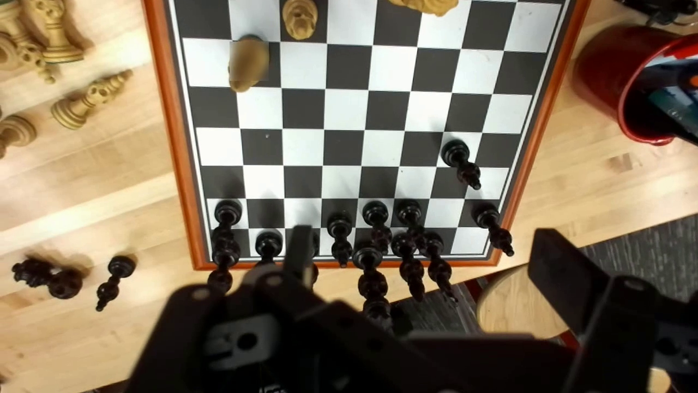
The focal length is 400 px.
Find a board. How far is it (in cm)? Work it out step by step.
Position in the image: (302, 148)
Opposite edges: (170, 134), (541, 134)
Size in the image = 541 - 170 = 371 px
Real size ~ 36.3 cm
Depth = focal length * real size / size in the image = 400 * 36.3 / 371 = 39.1 cm
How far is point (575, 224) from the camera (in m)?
0.498
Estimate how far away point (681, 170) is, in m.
0.466
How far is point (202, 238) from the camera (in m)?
0.435
